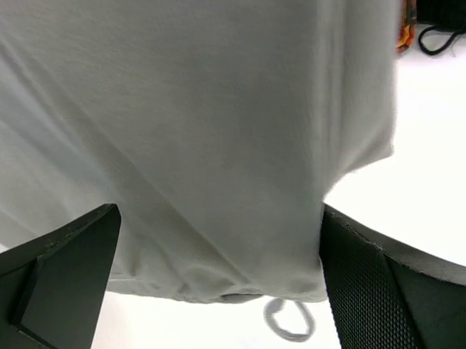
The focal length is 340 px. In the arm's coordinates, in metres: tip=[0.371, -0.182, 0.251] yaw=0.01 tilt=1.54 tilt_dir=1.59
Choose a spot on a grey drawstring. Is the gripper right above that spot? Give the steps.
Grey drawstring: pixel (276, 305)
Spot straight below the gripper: (315, 328)
Gap right in the picture ~ -0.035 m
Gap up in the picture ~ 0.024 m
Picture right, in the arm's axes = (cos(yaw), sin(yaw)) = (cos(0.01), sin(0.01)) = (1.000, 0.010)
Picture up, in the arm's axes = (-sin(yaw), cos(yaw)) = (-0.010, 1.000)
Move = gap right * picture right + gap up * picture up = -0.035 * (1.000, 0.010) + 0.024 * (-0.010, 1.000) = (-0.035, 0.024) m
New position = tip + move = (0.371, -0.182) + (-0.035, 0.024) = (0.336, -0.158) m
Distance to move = sqrt((-0.035)**2 + 0.024**2) = 0.042 m
Lined up (within 0.02 m)? 0.042 >= 0.02, so no
